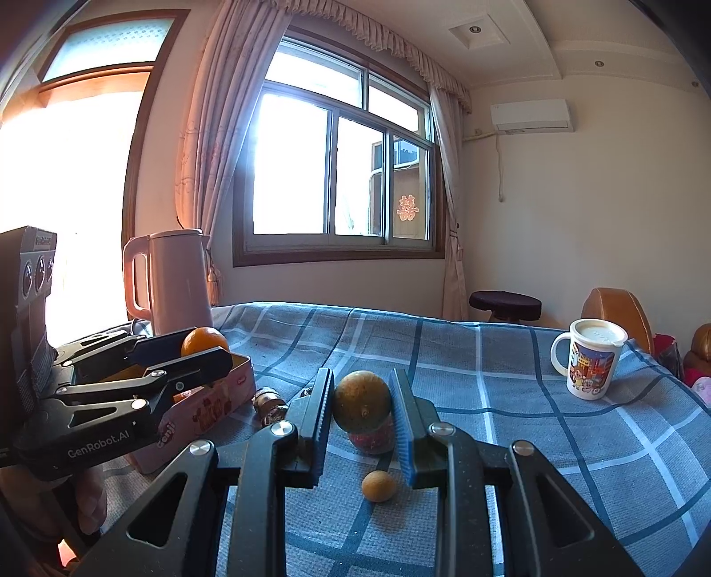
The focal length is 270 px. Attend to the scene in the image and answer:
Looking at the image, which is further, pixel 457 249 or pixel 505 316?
pixel 457 249

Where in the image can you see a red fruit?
[374, 439]

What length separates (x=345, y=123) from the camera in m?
1.55

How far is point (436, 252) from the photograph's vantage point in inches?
90.16

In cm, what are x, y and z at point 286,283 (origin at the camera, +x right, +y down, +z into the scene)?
(-38.3, -11.8, 140.6)

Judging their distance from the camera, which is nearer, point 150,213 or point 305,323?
point 305,323

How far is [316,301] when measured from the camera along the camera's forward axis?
1.55 metres

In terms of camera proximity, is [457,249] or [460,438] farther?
[457,249]

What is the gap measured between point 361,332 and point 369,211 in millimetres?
1574

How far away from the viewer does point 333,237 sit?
1621 mm

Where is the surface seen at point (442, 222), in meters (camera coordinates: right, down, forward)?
(0.752, -0.754, 2.300)

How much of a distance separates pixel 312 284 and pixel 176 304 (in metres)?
1.09

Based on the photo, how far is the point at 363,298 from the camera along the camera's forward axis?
1.80 meters

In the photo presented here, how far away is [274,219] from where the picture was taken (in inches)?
54.57

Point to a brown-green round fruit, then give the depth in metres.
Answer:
(361, 400), 0.102 metres

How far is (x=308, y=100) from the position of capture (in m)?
1.29

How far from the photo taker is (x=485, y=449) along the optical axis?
2.69 inches

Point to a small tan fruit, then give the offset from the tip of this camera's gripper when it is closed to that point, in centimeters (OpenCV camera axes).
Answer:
[379,486], offset (1.4, 9.6, 3.8)

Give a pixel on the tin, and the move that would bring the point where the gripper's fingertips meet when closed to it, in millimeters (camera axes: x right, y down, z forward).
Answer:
(209, 408), offset (-159, 72, 113)

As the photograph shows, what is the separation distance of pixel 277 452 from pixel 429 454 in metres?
0.04

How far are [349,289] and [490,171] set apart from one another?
1.82m
